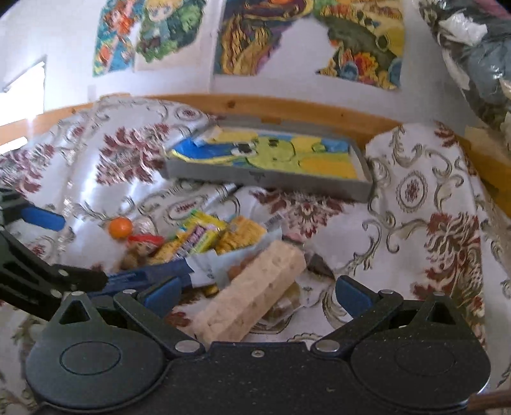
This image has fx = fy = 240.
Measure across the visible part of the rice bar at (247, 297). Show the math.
Physical size ≈ 4.3 cm
Edge pixels: (232, 280), (264, 315)
Size in pixels = √((264 - 232)² + (315 - 280)²) = 47 px
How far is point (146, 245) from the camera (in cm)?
29.5
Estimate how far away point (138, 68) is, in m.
0.620
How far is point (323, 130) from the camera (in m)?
0.554
